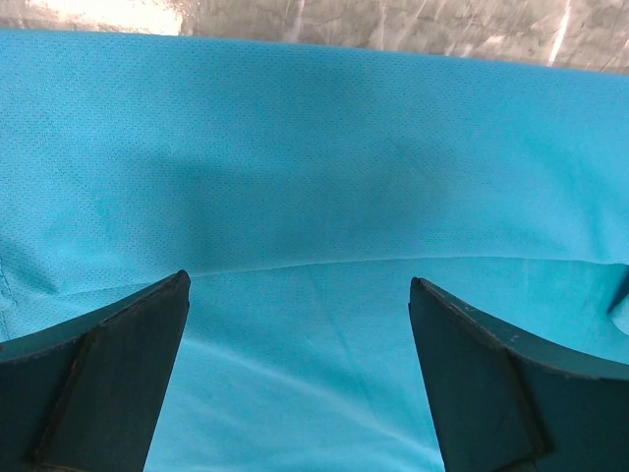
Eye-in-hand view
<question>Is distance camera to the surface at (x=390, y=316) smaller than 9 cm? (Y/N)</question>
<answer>N</answer>
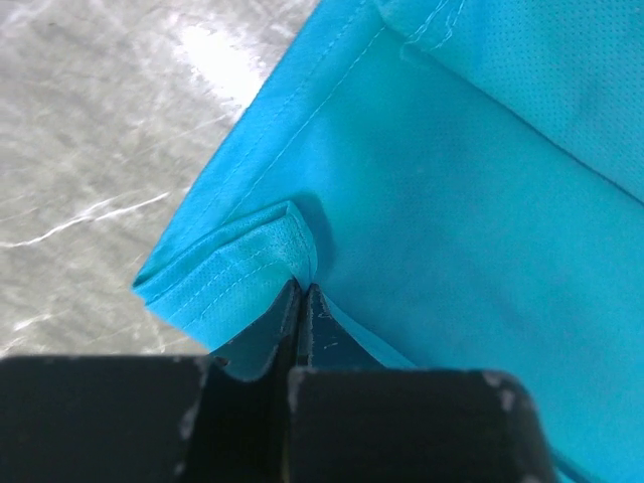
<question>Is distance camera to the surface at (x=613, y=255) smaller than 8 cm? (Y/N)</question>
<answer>N</answer>
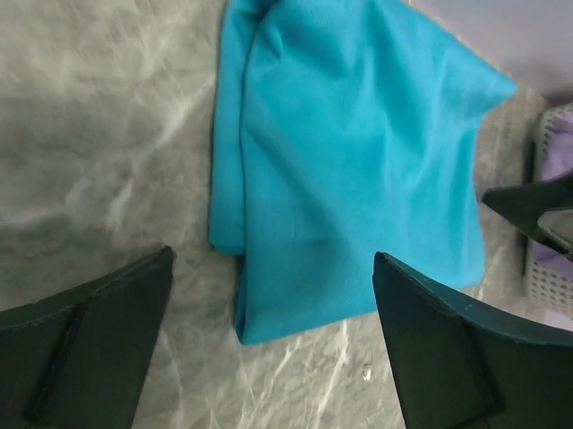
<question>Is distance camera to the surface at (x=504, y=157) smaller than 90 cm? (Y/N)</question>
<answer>Y</answer>
